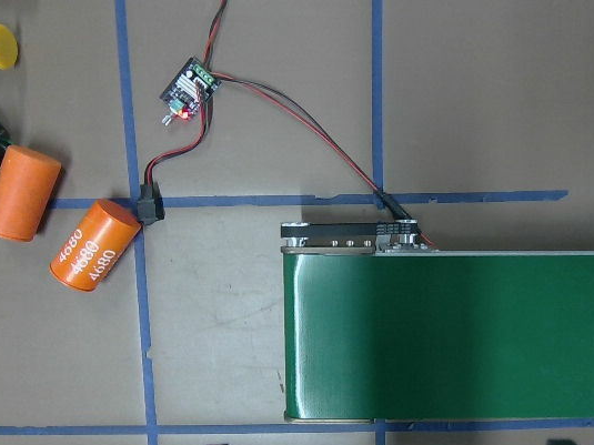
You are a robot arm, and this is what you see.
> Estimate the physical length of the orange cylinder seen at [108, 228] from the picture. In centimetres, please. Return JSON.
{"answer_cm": 8.8}
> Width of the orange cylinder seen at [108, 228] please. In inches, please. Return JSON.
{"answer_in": 1.8}
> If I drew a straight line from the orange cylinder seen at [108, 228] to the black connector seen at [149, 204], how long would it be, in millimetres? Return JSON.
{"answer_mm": 44}
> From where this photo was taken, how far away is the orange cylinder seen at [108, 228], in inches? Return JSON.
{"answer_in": 18.6}
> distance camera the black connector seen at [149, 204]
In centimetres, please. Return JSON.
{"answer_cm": 49.4}
